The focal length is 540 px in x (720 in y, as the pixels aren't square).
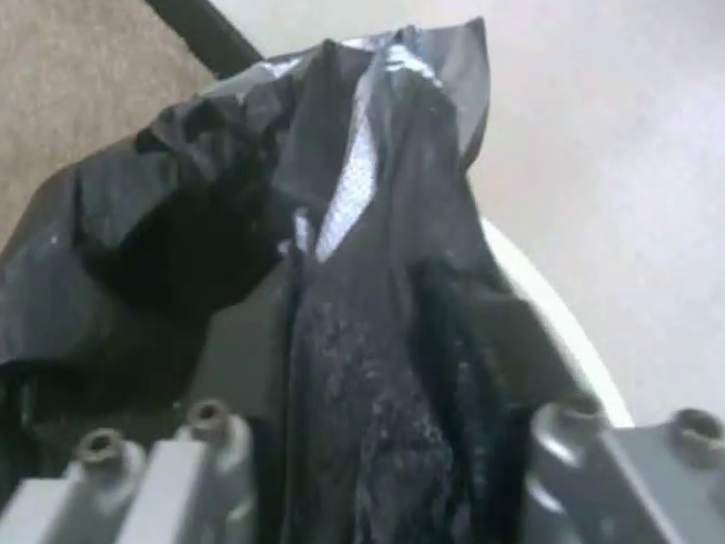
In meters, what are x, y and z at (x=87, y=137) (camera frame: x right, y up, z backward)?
(-0.268, 0.099, -0.508)

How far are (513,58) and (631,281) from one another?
175 millimetres

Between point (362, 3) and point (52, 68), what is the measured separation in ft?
1.029

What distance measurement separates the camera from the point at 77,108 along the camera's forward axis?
0.516m

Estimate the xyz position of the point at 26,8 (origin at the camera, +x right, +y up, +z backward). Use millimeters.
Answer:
(-349, 206, -538)

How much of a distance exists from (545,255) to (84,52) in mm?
484

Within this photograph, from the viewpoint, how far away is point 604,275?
0.486 metres

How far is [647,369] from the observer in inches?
20.02

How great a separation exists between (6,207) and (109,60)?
0.170 m

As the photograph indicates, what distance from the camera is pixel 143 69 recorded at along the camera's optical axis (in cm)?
56.8

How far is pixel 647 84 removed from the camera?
1.306 feet

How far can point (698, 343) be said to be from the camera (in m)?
0.472

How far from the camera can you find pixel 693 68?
37.9cm

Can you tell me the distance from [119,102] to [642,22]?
1.525 ft

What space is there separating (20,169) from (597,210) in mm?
503

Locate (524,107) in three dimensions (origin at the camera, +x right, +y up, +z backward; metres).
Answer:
(0.130, 0.099, -0.452)

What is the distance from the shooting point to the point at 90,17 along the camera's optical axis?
0.566m

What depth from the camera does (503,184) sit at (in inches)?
19.52
